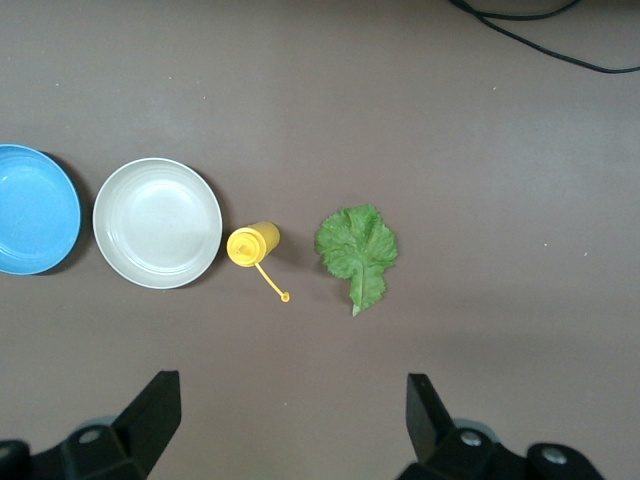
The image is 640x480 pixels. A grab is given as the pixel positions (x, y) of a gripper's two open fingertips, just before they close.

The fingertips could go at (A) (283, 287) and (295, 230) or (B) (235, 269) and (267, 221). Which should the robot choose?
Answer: B

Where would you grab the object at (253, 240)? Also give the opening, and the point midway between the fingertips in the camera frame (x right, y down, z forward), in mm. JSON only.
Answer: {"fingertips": [[226, 254], [275, 242]], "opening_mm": 64, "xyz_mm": [-90, 8, 482]}

